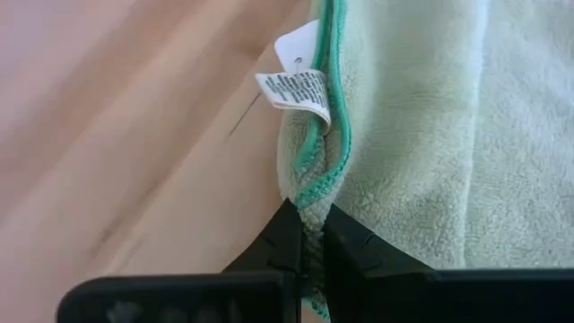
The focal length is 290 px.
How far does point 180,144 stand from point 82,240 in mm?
53

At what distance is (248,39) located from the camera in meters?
0.156

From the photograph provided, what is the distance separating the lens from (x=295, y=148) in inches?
4.45

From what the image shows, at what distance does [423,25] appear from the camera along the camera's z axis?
5.91 inches

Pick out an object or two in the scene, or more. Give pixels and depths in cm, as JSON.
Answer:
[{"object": "small white tag", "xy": [296, 82], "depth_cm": 11.6}, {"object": "light green towel", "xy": [421, 135], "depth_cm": 12.8}]

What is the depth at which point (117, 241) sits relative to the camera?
11.3cm

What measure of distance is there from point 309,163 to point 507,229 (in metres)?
0.093

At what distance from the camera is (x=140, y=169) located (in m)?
0.124

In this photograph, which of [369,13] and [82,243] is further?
[369,13]

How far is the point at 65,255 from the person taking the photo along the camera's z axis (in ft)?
0.356

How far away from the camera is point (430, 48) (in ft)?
0.479

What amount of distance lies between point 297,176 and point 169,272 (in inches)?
2.46

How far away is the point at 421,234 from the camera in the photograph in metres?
0.114

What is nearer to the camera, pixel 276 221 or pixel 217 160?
pixel 276 221

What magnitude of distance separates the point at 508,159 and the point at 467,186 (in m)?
0.032

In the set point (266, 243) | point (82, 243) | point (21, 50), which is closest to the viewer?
point (266, 243)

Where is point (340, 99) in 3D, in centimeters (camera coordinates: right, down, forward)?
(2.2, -2.5, 11.9)

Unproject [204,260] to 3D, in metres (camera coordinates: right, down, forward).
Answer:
(-0.032, 0.039, 0.115)
